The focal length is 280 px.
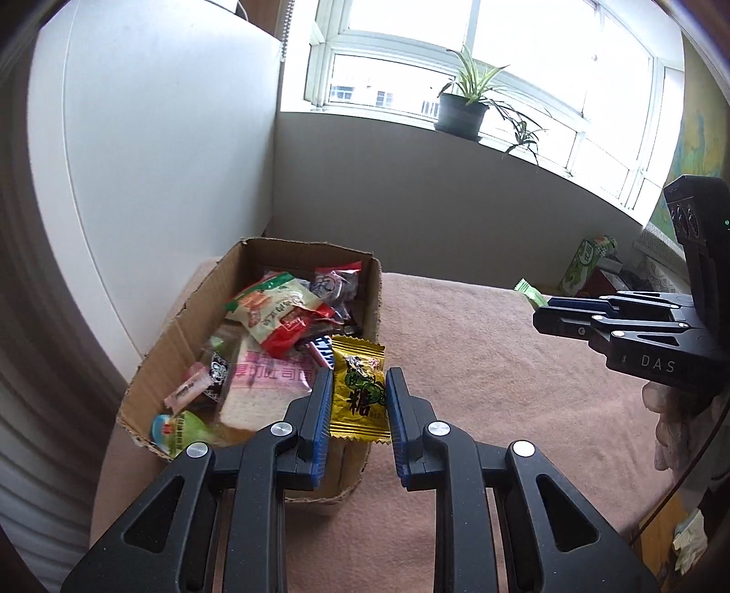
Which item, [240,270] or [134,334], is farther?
[240,270]

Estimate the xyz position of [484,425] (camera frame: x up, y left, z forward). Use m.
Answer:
(-0.120, -0.122, 0.235)

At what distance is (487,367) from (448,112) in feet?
2.253

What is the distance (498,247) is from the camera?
85.8cm

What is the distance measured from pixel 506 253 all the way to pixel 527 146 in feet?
1.449

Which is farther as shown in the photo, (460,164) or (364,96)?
(364,96)

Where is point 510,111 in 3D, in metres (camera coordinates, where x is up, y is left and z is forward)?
(0.490, -0.387, 0.516)

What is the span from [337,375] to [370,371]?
14 mm

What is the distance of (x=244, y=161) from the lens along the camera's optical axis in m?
0.484

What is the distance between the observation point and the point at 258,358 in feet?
0.705

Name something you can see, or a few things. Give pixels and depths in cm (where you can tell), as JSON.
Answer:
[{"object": "open cardboard box", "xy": [374, 292]}, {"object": "potted plant", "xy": [461, 109], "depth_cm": 58.8}, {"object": "yellow candy packet", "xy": [358, 388], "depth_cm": 11.4}, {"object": "green carton", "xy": [583, 264], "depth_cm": 82.1}]

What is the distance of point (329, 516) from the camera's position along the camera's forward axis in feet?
0.525

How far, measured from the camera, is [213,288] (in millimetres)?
263

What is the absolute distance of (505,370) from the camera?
29.2 cm

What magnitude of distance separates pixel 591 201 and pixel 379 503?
1129 millimetres

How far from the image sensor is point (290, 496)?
0.165 m

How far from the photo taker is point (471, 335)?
330 millimetres

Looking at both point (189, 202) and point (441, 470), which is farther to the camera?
point (189, 202)
